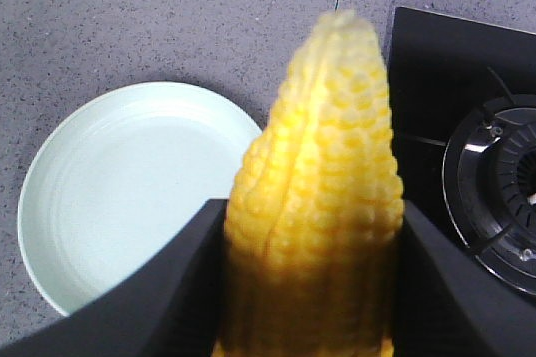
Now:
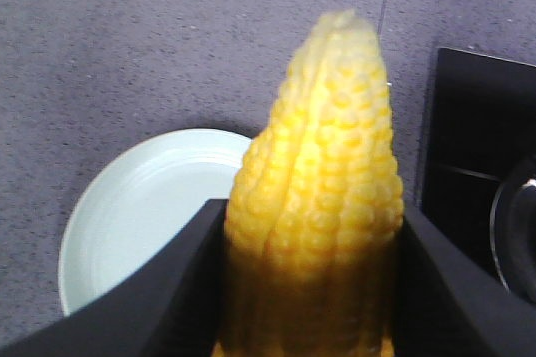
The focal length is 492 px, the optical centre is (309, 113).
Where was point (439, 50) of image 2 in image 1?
[396, 9]
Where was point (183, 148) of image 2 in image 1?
[144, 101]
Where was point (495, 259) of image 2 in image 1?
[446, 202]
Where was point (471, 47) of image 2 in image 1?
[427, 6]
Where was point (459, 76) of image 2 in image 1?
[415, 34]
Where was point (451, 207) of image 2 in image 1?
[406, 155]
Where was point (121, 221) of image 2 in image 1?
[82, 172]
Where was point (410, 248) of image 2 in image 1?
on the gripper
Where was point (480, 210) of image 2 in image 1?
[433, 158]
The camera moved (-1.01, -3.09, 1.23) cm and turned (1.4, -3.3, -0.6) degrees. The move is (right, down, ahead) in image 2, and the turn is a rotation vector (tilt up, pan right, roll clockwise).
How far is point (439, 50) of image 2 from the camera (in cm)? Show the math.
Same point in image 1: (396, 9)
Lens distortion: small
Corrected for the turn = (396, 9) rotated by (-1.4, 3.3, 0.6) degrees = (426, 21)
Disparity in y = 21 - 50 = -29 px
Pixels from centre = 21 - 113 = -92 px
Depth = (focal length * move down - pixels from centre * move ahead) / disparity = (492 * (-3.09) - (-92) * 1.23) / (-29) = (-1520.28 - (-113.16)) / (-29) = -1407.12 / (-29) = 48.5 cm
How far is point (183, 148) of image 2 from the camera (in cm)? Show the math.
Same point in image 1: (144, 101)
Lens distortion: small
Corrected for the turn = (144, 101) rotated by (-1.4, 3.3, 0.6) degrees = (175, 112)
Disparity in y = 112 - 148 = -36 px
Pixels from centre = 112 - 113 = -1 px
Depth = (focal length * move down - pixels from centre * move ahead) / disparity = (492 * (-3.09) - (-1) * 1.23) / (-36) = (-1520.28 - (-1.23)) / (-36) = -1519.05 / (-36) = 42.2 cm
